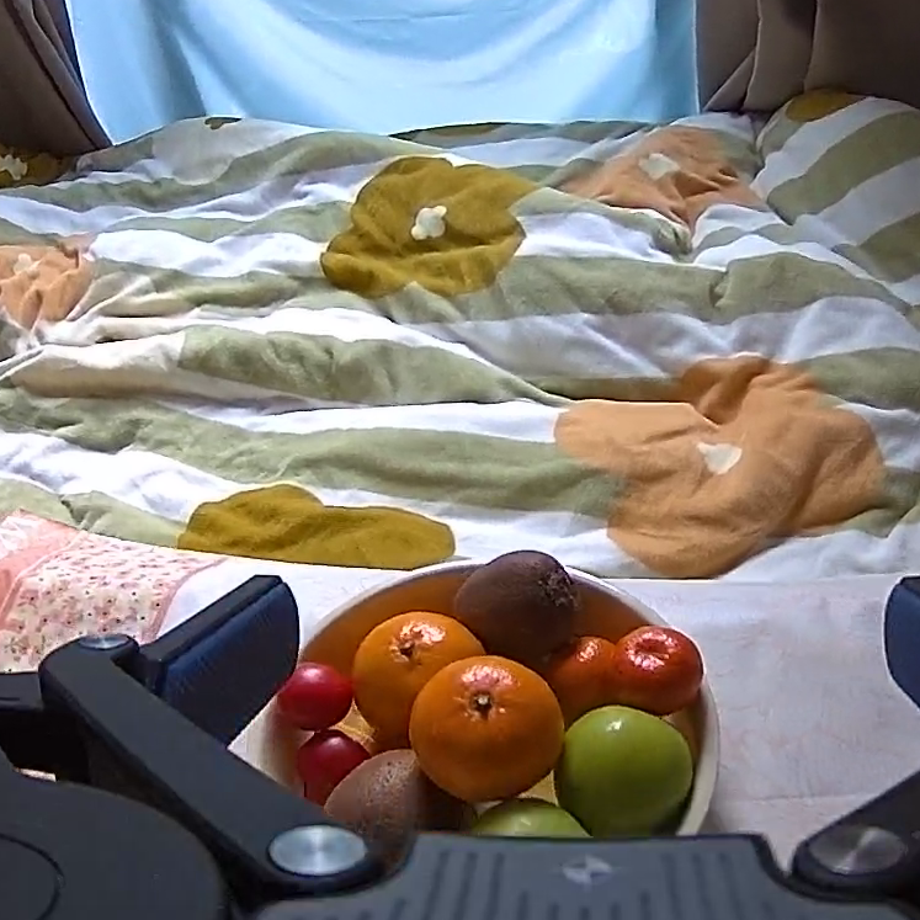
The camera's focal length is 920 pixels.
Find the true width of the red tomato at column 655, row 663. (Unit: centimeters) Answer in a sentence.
Edge to edge, the red tomato at column 655, row 663 spans 3.7 cm.

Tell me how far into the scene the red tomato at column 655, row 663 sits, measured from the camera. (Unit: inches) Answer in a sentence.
The red tomato at column 655, row 663 sits 14.3 in from the camera.

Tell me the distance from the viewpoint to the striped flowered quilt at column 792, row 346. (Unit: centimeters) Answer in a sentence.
In camera coordinates, the striped flowered quilt at column 792, row 346 has a depth of 88.9 cm.

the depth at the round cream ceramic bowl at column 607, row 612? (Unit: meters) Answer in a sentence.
The depth of the round cream ceramic bowl at column 607, row 612 is 0.422 m.

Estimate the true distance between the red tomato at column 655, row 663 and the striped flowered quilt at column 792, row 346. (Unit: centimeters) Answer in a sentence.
Between the red tomato at column 655, row 663 and the striped flowered quilt at column 792, row 346, the distance is 57.1 cm.

